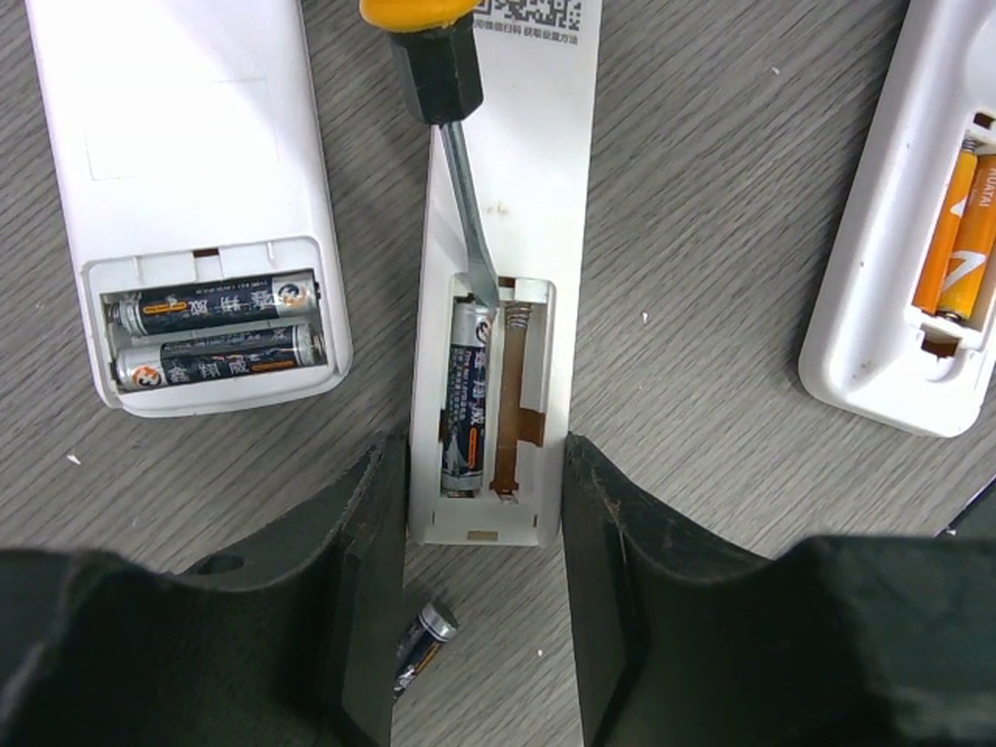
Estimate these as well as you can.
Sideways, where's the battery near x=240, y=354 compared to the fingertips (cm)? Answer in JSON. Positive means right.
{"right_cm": -5.3}
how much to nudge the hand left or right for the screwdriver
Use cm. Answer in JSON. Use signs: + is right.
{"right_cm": -0.7}
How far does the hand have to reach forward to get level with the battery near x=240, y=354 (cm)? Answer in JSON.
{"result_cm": 0.8}
